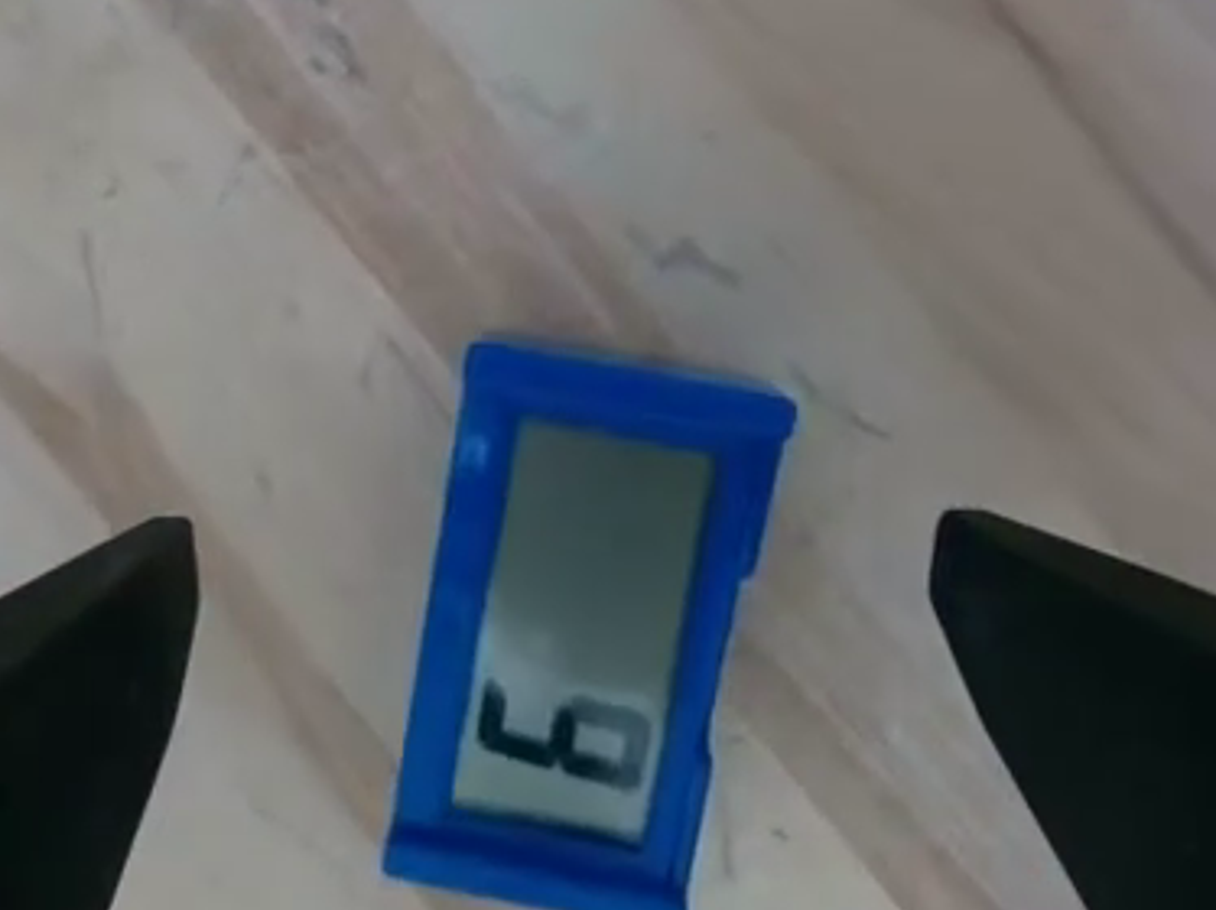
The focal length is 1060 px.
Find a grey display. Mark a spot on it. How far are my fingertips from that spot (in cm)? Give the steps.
Where the fingertips would meet: at (560, 548), depth ≈ 11.0 cm
Grey display: at (560, 758), depth ≈ 11.6 cm
Ahead = object depth - fingertip depth = 11.6 - 11.0 = 0.6 cm
Right of the fingertips ≈ 0.1 cm
Down from the fingertips ≈ 2.5 cm
Straight-line distance = sqrt(ahead^2 + right^2 + down^2) = sqrt(0.6^2 + 0.1^2 + 2.5^2) = 2.6 cm
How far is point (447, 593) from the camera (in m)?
0.116
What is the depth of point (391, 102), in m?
0.121
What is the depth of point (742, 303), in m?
0.120
